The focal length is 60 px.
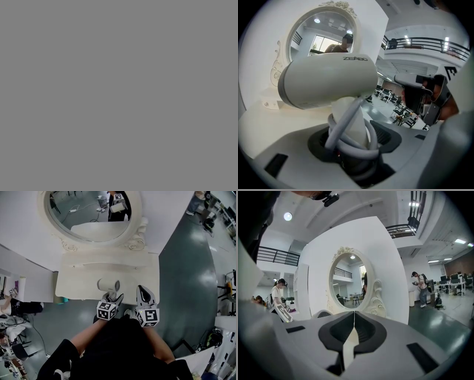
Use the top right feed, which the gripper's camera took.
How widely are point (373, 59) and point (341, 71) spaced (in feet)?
1.847

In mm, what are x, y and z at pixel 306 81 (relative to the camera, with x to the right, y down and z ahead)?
(-54, -14, 49)

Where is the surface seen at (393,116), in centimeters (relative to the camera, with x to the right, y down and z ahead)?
(205.2, 123.2, 259.6)

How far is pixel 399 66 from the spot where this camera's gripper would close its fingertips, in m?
3.655

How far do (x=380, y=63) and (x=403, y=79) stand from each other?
3720 mm

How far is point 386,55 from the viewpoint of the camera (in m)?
2.078

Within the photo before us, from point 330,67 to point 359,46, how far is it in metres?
0.432

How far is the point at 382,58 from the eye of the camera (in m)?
2.188

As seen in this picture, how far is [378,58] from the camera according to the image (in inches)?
94.84

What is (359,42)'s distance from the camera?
32.1cm

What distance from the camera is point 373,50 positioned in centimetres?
43.7

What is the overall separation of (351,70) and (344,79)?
0.014 metres

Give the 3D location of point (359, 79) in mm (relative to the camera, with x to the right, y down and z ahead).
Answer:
(5, -18, 68)

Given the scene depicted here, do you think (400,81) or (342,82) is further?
(400,81)

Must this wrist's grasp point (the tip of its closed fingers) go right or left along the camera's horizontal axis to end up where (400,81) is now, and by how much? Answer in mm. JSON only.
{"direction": "right", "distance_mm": 107}

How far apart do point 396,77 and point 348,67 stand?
0.136 m

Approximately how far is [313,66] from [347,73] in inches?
1.64

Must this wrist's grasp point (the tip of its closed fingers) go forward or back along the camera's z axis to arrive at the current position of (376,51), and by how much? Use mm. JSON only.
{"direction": "forward", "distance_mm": 346}

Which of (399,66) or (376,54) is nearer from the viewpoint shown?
(376,54)

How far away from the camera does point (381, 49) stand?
6.321 feet

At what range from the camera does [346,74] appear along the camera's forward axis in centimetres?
6.2

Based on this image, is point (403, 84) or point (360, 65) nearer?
point (360, 65)

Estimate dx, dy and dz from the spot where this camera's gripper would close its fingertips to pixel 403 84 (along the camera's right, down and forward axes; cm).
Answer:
(11.2, -7.9, 0.3)

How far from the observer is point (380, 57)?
6.991ft

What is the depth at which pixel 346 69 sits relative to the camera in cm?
6.2

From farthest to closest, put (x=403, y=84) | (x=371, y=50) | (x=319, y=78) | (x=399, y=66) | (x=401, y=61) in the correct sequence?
(x=399, y=66) > (x=401, y=61) > (x=371, y=50) > (x=403, y=84) > (x=319, y=78)

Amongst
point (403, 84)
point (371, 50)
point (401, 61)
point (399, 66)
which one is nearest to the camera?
point (403, 84)
